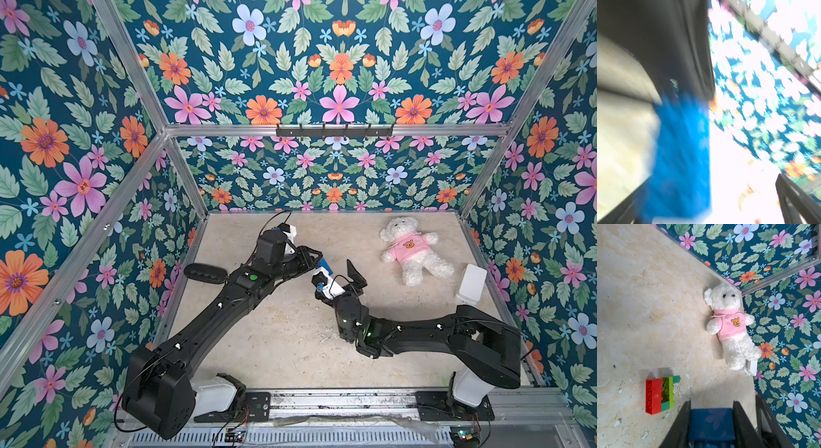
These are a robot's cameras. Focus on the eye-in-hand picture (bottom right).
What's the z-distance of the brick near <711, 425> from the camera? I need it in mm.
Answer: 77
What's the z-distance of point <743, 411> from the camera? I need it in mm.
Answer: 79
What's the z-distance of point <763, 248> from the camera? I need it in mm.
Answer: 519
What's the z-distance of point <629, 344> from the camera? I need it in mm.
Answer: 271
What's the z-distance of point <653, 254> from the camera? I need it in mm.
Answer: 356
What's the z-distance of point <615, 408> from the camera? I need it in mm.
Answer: 235
